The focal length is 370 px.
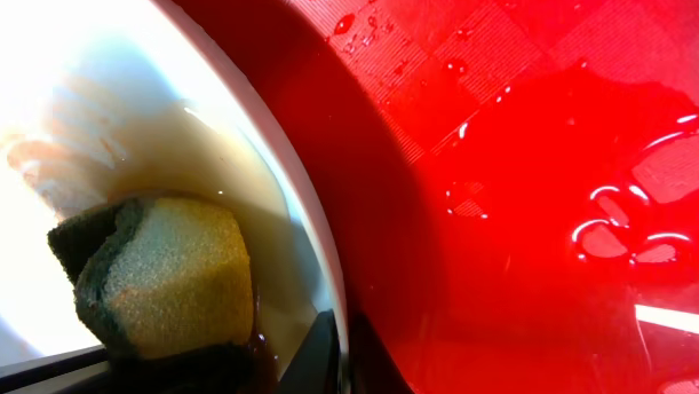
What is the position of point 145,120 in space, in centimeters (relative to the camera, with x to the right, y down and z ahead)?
(-4.9, -1.8, 8.7)

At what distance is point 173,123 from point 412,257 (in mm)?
63

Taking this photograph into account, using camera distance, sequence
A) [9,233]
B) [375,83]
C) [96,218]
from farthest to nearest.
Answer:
[9,233]
[96,218]
[375,83]

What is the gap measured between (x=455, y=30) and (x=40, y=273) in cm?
15.5

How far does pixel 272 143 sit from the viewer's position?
3.08 inches

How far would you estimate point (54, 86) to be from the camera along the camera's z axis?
0.296ft

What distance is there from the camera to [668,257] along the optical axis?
7.0cm

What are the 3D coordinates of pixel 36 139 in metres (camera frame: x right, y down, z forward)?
(-0.088, -0.016, 0.101)

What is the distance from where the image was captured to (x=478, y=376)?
0.304ft

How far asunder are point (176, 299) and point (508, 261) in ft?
0.249

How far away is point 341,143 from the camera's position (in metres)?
0.078

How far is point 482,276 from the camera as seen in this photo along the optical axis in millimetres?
81

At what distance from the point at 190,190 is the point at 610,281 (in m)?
0.096

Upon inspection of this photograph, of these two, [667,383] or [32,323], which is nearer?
[667,383]

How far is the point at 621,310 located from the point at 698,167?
32 millimetres

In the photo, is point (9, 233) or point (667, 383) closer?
point (667, 383)

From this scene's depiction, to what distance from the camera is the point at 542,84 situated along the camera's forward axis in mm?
63

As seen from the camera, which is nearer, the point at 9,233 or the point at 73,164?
the point at 73,164

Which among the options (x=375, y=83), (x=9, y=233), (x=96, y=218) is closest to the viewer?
(x=375, y=83)

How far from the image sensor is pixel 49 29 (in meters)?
0.083

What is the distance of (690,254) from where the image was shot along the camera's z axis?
0.226ft

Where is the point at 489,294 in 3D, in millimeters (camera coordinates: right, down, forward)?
(31, 21, 82)

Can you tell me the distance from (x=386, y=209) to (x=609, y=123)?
4.3 cm
